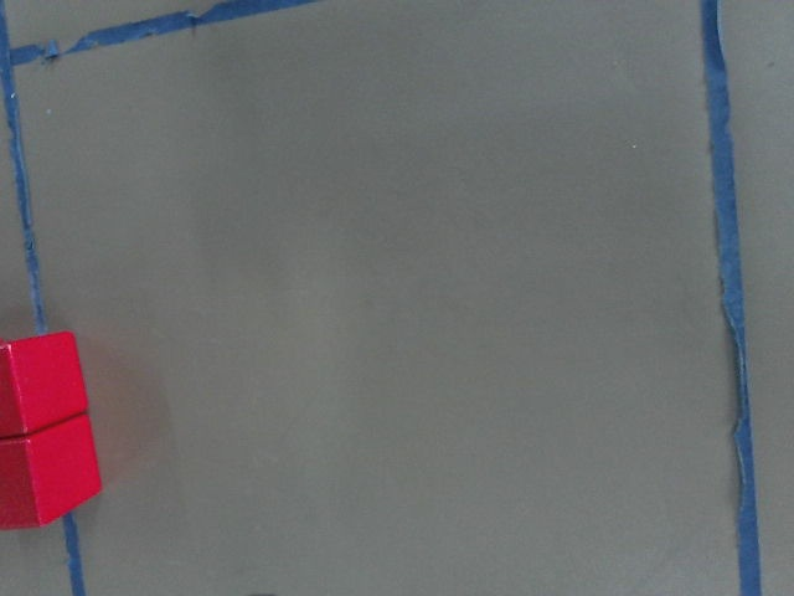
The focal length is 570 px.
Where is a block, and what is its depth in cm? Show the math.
Position in the image: (47, 466)
Opposite edges: (37, 432), (53, 519)
Apparent size = sqrt((53 - 37)**2 + (519 - 432)**2) = 88 px
True size ~ 5.2 cm
Distance from the camera = focal length * true size / apparent size = 570 * 5.2 / 88 = 33.7 cm
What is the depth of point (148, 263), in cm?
35.0
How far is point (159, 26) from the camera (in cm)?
33.6
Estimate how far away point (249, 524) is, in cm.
35.2
